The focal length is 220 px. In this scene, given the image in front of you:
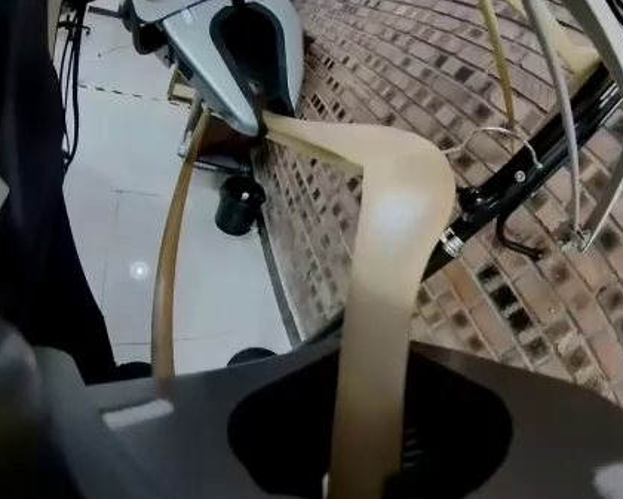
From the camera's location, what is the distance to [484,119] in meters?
0.37

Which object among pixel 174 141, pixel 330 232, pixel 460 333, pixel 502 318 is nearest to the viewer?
pixel 502 318

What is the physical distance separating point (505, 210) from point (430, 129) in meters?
0.41

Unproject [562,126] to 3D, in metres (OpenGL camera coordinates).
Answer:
(0.267, 0.134, -0.127)

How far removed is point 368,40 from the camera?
0.69 metres

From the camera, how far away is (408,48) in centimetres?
53.5

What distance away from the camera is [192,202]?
134.6 cm

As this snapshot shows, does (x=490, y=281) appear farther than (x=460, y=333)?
No

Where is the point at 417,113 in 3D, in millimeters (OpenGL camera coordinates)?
(286, 389, -524)

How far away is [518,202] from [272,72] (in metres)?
0.30

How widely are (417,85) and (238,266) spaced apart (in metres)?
1.15

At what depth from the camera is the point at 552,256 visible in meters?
0.27

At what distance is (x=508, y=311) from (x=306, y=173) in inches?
36.77

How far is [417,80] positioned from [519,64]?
30.3 cm

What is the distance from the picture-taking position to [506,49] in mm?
287

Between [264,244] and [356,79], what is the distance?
99.0 cm

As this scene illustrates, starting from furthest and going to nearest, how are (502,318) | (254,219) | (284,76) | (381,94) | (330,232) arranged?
(254,219)
(330,232)
(381,94)
(502,318)
(284,76)

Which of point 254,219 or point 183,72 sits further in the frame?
point 254,219

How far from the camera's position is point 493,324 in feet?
1.22

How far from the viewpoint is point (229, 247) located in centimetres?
128.0

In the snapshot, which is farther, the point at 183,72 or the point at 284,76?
the point at 284,76

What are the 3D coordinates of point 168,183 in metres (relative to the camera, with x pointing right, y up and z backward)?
(-0.924, 0.391, -1.355)

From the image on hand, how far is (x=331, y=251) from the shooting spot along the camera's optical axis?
0.84 metres
